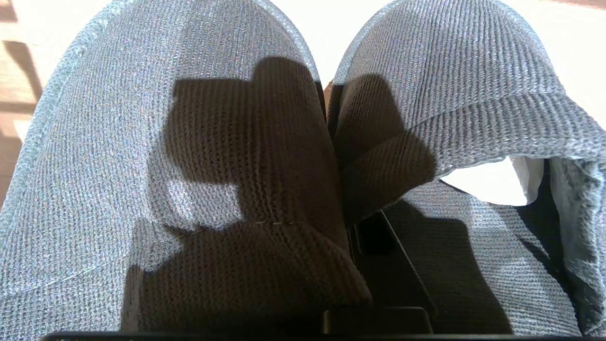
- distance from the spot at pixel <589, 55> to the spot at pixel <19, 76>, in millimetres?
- 738 mm
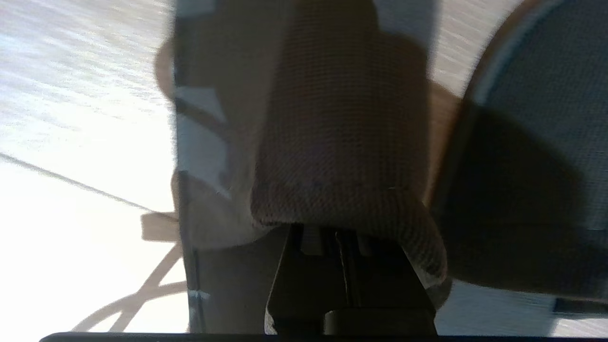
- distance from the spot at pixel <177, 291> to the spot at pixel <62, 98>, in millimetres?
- 96 mm
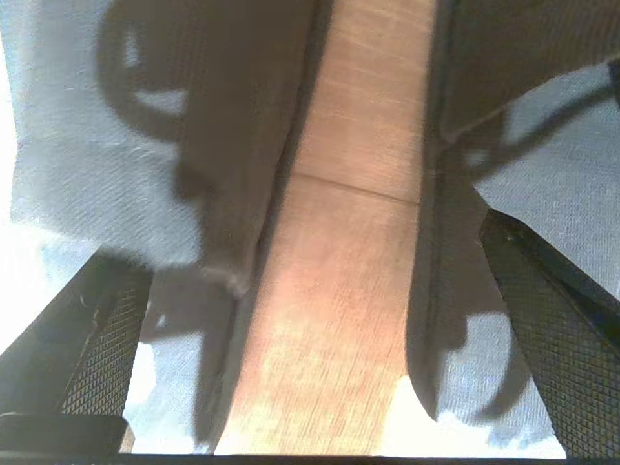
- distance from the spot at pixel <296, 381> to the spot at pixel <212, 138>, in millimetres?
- 110 mm
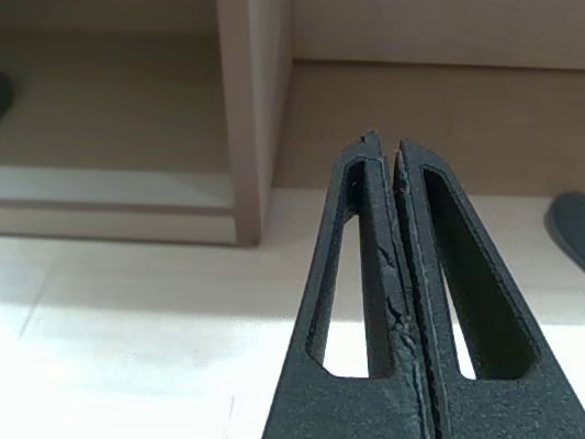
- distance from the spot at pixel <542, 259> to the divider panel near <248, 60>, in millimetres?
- 515 mm
